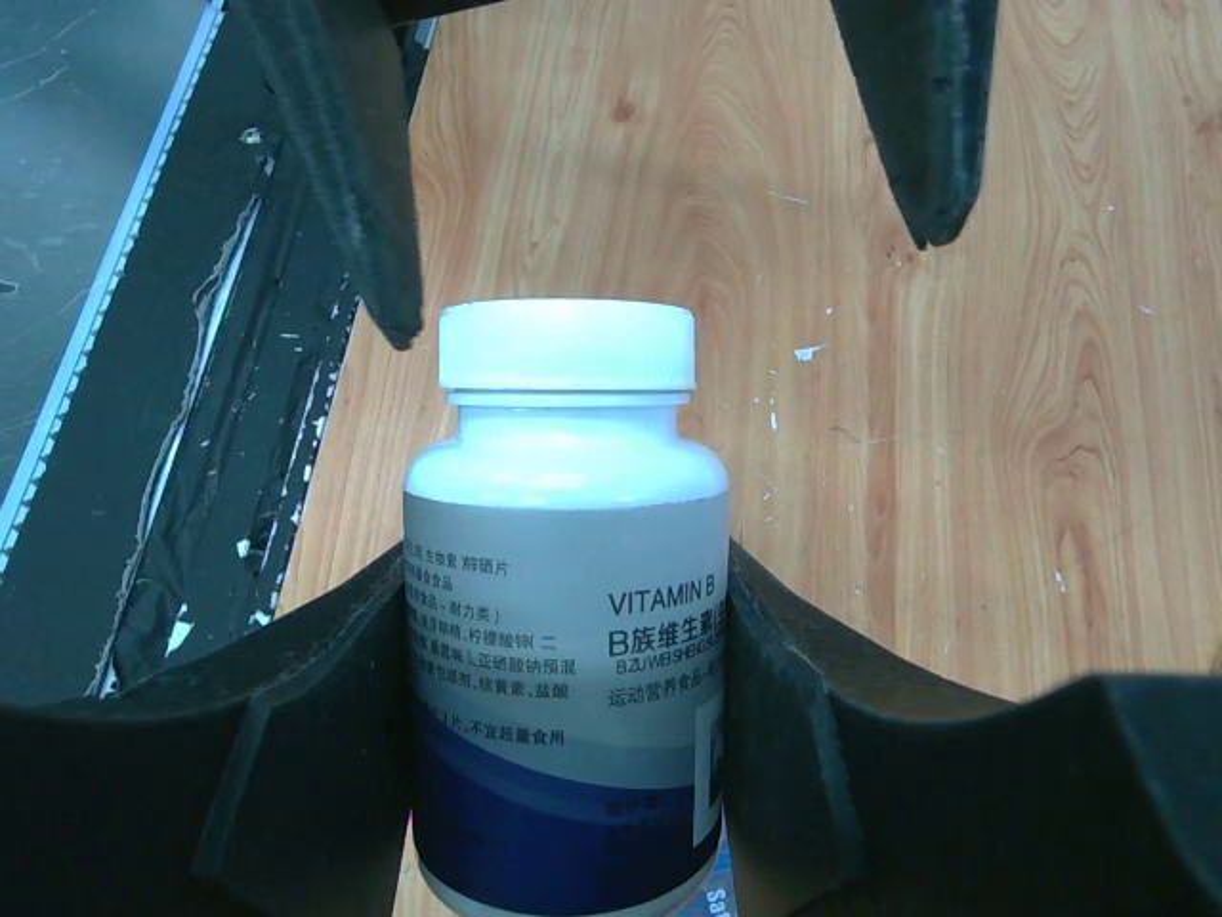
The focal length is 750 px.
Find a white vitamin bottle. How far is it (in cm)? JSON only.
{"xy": [568, 631], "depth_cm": 9.3}
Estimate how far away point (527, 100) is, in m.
0.417
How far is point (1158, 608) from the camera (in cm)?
34.4
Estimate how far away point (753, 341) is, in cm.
37.6
